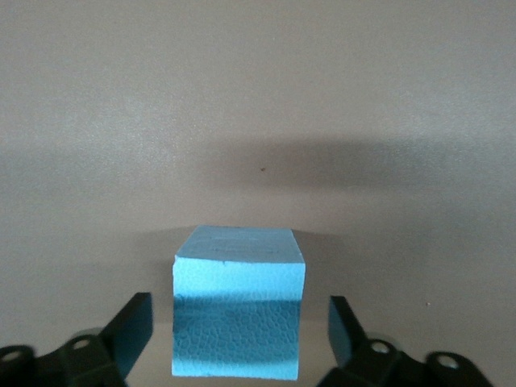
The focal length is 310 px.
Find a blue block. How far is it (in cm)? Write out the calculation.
Location: (239, 310)
Opposite edges: (174, 300), (301, 305)
Span in pixels = sqrt((301 - 174)**2 + (305 - 300)**2) = 127 px
Actual span ~ 5.6 cm
Distance from the camera = focal length * actual span / span in pixels = 310 * 5.6 / 127 = 13.7 cm
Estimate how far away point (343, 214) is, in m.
0.197
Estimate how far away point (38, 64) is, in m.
0.180
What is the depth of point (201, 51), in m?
0.181
